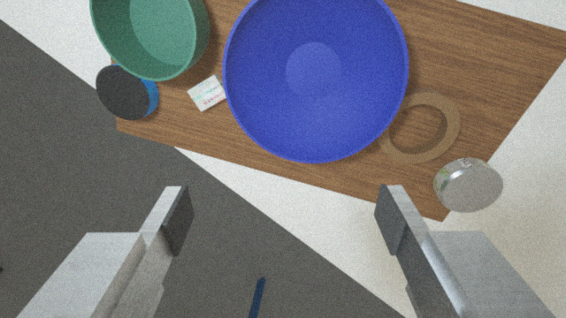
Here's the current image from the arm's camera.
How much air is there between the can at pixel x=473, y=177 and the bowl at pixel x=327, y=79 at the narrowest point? Around 14.8 centimetres
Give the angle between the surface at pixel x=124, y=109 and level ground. Around 0 degrees
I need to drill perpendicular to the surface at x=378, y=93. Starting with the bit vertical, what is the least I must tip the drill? Around 48 degrees
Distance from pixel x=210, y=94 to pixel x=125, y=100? Around 12.9 centimetres
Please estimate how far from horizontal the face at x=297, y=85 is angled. Around 0 degrees
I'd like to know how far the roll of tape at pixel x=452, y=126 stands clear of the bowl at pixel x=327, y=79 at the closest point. Around 2.9 centimetres
